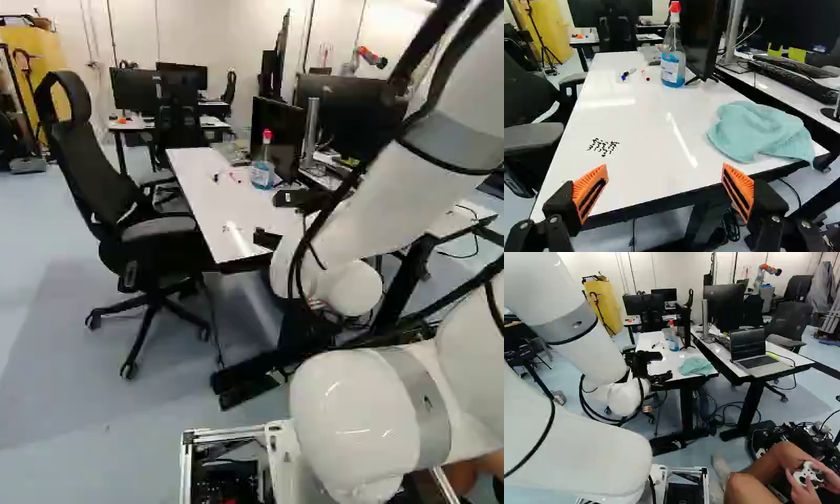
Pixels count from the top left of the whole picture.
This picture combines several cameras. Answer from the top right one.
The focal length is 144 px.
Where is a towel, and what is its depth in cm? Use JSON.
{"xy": [759, 132], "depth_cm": 32.7}
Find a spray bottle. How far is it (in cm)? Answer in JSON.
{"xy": [673, 53], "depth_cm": 52.7}
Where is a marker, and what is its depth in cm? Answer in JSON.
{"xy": [627, 74], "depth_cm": 69.5}
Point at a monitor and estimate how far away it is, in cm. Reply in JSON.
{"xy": [701, 28], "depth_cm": 49.6}
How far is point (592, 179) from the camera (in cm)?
14.5
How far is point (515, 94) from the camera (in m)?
0.510
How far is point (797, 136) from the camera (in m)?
0.314
